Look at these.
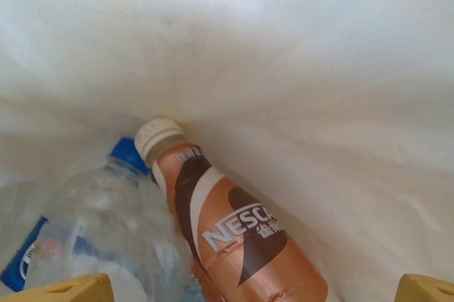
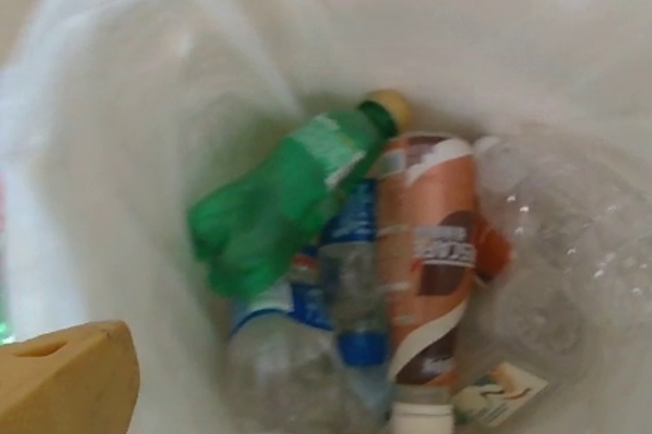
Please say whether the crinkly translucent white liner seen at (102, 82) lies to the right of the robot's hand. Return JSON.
{"estimate": false}
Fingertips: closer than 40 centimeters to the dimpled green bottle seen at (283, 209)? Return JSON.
{"estimate": true}
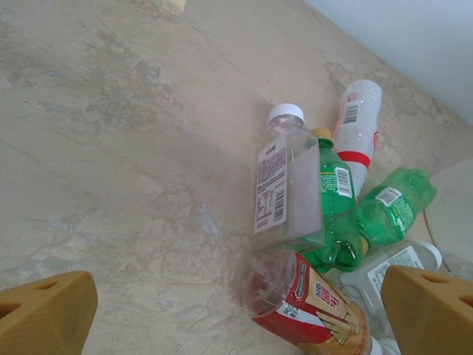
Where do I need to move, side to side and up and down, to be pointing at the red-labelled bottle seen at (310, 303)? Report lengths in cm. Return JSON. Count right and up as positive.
{"right_cm": 5.7, "up_cm": -10.9}
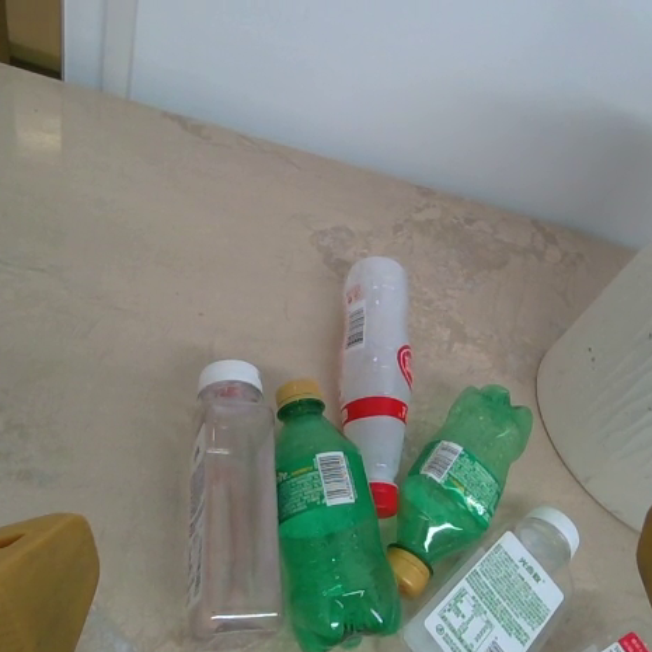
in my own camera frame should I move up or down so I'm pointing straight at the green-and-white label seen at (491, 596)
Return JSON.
{"estimate": "down"}
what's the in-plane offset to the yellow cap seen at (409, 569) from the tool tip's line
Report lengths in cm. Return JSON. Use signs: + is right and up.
{"right_cm": 2.9, "up_cm": -19.9}
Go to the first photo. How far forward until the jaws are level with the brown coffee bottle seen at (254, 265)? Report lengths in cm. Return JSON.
{"estimate_cm": 4.0}
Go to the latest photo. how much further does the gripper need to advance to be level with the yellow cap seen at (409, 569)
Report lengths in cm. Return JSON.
{"estimate_cm": 16.2}
